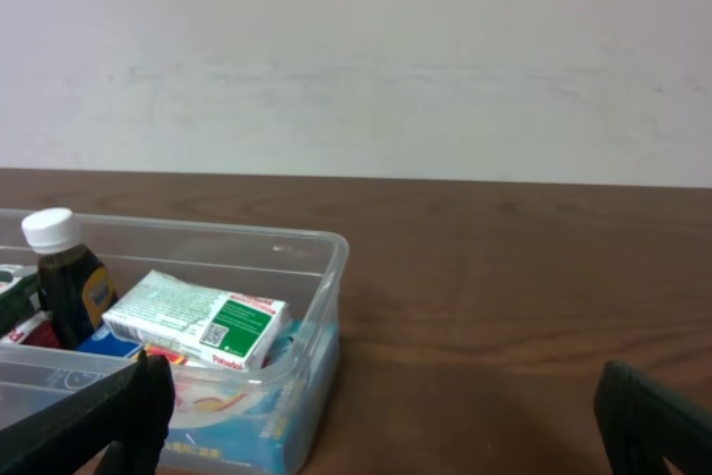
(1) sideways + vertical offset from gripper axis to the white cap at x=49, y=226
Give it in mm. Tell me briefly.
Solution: Shift 217 millimeters left and 37 millimeters down.
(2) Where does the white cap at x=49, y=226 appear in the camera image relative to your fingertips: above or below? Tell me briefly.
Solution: In the camera image, the white cap at x=49, y=226 is above the fingertips.
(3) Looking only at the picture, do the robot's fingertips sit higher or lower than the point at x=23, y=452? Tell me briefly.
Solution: In the picture, the robot's fingertips appear higher than the point at x=23, y=452.
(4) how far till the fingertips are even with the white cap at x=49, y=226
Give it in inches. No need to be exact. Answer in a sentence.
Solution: Depth-wise, along the approach, the white cap at x=49, y=226 lies in front of the fingers by 7 inches.
